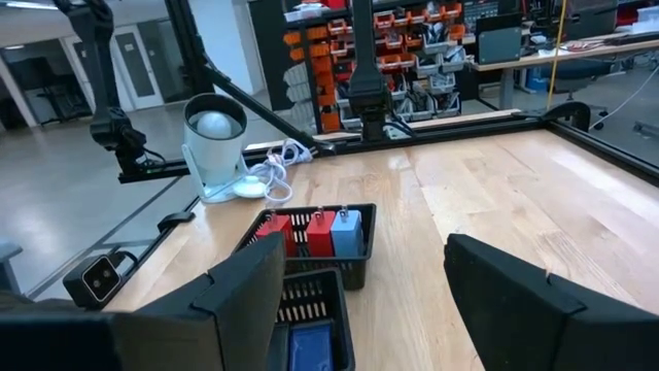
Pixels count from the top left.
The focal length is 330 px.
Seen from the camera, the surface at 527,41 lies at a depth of 2441 millimetres.
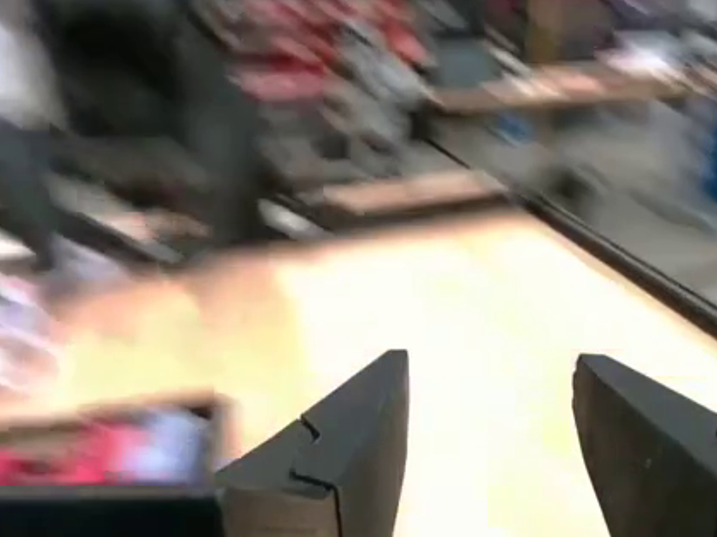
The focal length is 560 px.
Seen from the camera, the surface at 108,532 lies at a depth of 38 millimetres.
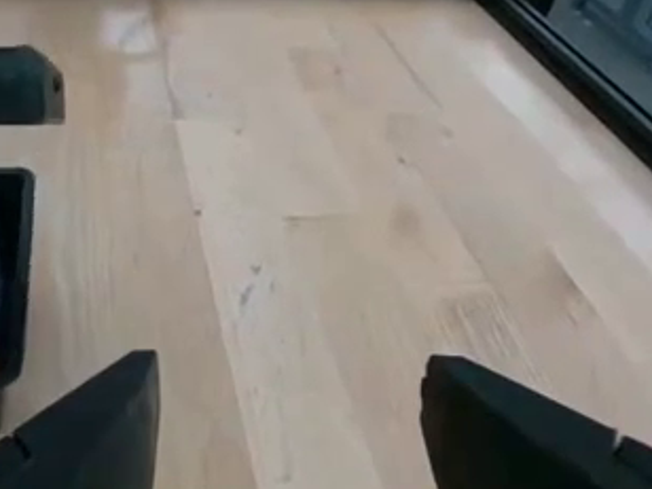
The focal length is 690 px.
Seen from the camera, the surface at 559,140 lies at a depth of 486 millimetres.
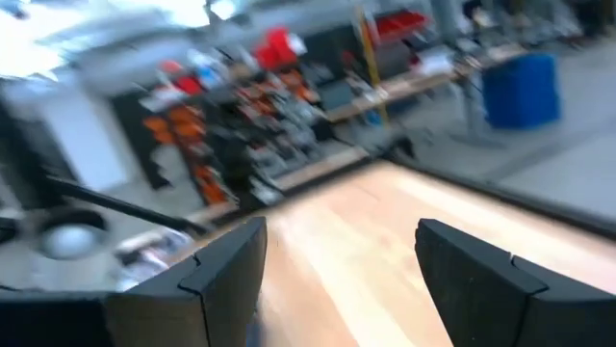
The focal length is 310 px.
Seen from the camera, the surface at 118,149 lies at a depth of 4272 millimetres.
